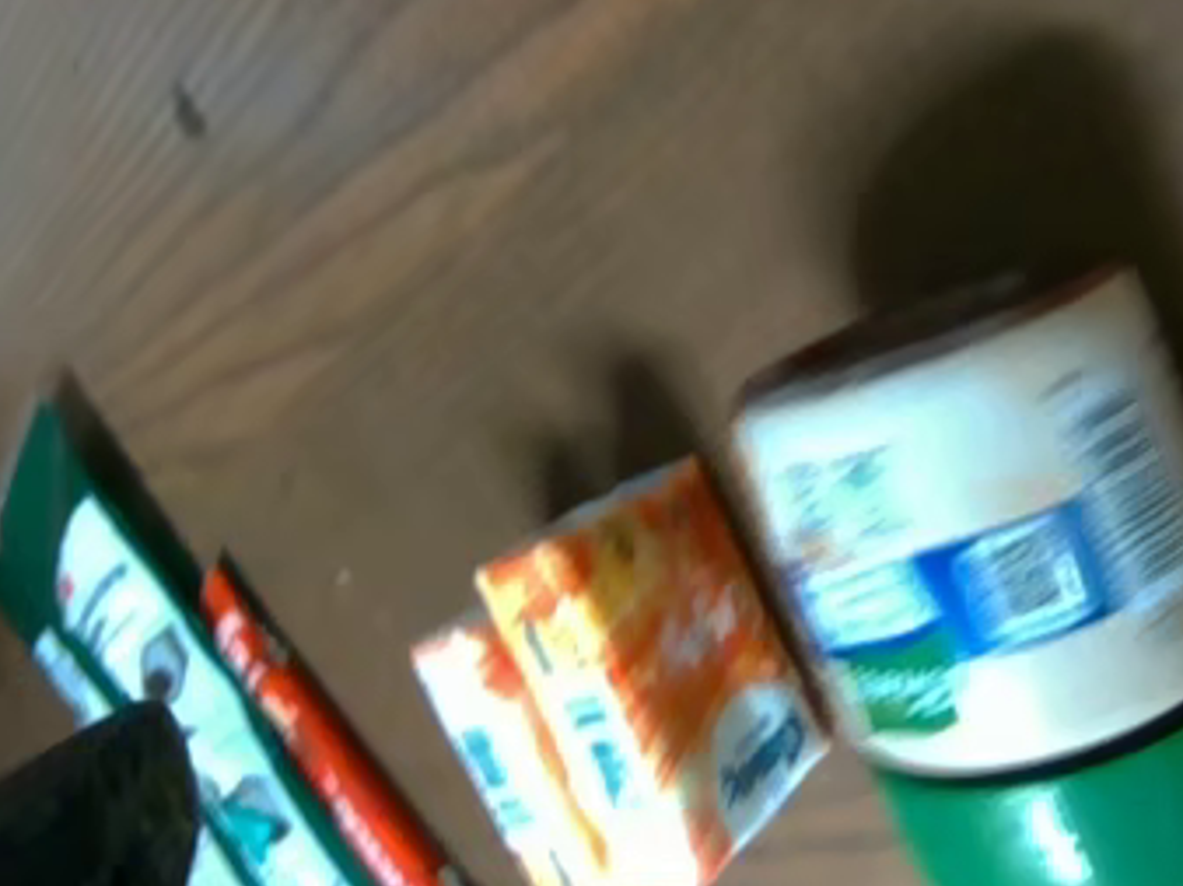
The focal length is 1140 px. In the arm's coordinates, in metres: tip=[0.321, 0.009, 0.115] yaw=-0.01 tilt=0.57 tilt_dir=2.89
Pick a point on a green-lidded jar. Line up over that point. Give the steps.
Green-lidded jar: at (999, 537)
Spot straight below the gripper: (1019, 500)
Offset right in the image ≈ -0.002 m
Offset up in the image ≈ -0.006 m
Image right, in the arm's axes = (cos(yaw), sin(yaw)) = (cos(-0.01), sin(-0.01)) = (1.000, -0.010)
Image up, in the arm's axes = (-sin(yaw), cos(yaw)) = (0.010, 1.000)
Move = offset right * image right + offset up * image up = -0.002 * (1.000, -0.010) + (-0.006) * (0.010, 1.000) = (-0.002, -0.006) m
Goal = tip + move = (0.321, 0.009) + (-0.002, -0.006) = (0.319, 0.003) m
Length of the move = sqrt((-0.002)^2 + (-0.006)^2) = 0.006 m
Lined up before the move (within 0.02 m)? 0.006 < 0.02, so yes
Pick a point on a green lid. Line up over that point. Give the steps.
Green lid: at (1069, 845)
Spot straight below the gripper: (1019, 500)
Offset right in the image ≈ 0.012 m
Offset up in the image ≈ -0.049 m
Image right, in the arm's axes = (cos(yaw), sin(yaw)) = (cos(-0.01), sin(-0.01)) = (1.000, -0.010)
Image up, in the arm's axes = (-sin(yaw), cos(yaw)) = (0.010, 1.000)
Move = offset right * image right + offset up * image up = 0.012 * (1.000, -0.010) + (-0.049) * (0.010, 1.000) = (0.012, -0.049) m
Goal = tip + move = (0.321, 0.009) + (0.012, -0.049) = (0.333, -0.040) m
Length of the move = sqrt(0.012^2 + (-0.049)^2) = 0.050 m
Lined up before the move (within 0.02 m)? 0.050 >= 0.02, so no
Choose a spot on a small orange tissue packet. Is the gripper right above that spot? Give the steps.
Small orange tissue packet: at (624, 600)
Spot straight below the gripper: (1019, 500)
Offset right in the image ≈ -0.081 m
Offset up in the image ≈ -0.047 m
Image right, in the arm's axes = (cos(yaw), sin(yaw)) = (cos(-0.01), sin(-0.01)) = (1.000, -0.010)
Image up, in the arm's axes = (-sin(yaw), cos(yaw)) = (0.010, 1.000)
Move = offset right * image right + offset up * image up = -0.081 * (1.000, -0.010) + (-0.047) * (0.010, 1.000) = (-0.081, -0.046) m
Goal = tip + move = (0.321, 0.009) + (-0.081, -0.046) = (0.240, -0.037) m
Length of the move = sqrt((-0.081)^2 + (-0.046)^2) = 0.093 m
Lined up (within 0.02 m)? 0.093 >= 0.02, so no
